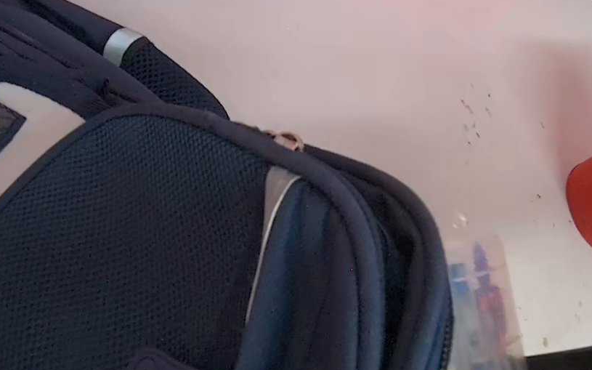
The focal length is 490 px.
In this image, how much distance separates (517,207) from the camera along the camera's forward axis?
461mm

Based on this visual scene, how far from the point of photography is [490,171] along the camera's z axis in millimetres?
470

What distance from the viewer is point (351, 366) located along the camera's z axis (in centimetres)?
10.2

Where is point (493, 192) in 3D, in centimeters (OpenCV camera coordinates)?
(19.1, 0.8, 45.8)

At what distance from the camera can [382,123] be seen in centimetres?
45.0

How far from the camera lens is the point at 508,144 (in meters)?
0.494

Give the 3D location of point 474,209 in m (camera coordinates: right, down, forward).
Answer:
(0.167, 0.023, 0.441)

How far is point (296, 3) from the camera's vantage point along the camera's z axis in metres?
0.478

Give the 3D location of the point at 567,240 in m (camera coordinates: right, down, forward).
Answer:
(0.272, 0.053, 0.465)

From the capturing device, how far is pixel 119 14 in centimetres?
40.8

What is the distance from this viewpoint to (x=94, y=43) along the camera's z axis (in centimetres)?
34.5

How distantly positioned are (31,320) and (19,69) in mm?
190

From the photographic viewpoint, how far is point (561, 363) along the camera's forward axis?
0.674 ft

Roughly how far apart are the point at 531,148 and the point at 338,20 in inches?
9.20

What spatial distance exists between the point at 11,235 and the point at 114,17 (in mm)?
240

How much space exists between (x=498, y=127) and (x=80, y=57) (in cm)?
38.4

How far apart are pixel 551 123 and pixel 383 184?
18.32 inches
